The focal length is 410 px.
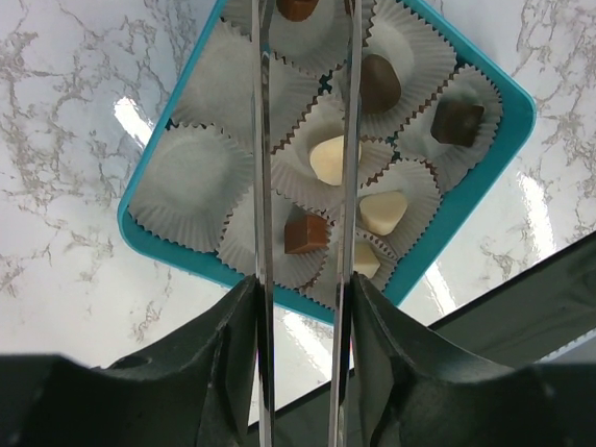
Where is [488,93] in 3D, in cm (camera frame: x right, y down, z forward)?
(12.1, -8.3, 25.7)

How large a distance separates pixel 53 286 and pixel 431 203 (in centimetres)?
26.6

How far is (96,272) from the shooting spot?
0.28m

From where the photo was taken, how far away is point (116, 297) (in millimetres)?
295

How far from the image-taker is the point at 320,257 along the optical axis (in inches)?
11.02

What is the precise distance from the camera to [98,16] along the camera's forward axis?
0.22 m

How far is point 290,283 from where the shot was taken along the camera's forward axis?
0.28 meters

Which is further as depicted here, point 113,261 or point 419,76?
point 113,261

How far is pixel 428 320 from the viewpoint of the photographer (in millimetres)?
366

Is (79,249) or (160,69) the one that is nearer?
(160,69)

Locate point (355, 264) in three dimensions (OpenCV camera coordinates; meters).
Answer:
(0.041, 0.029, 0.288)

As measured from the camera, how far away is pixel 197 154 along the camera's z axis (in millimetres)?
258

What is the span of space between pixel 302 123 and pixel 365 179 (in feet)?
0.18

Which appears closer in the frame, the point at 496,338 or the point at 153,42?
the point at 153,42

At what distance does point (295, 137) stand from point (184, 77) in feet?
0.25

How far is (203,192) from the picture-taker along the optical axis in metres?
0.27

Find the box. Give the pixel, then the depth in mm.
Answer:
[490,156], 257 mm

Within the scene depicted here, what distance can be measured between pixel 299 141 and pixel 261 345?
14.7 cm
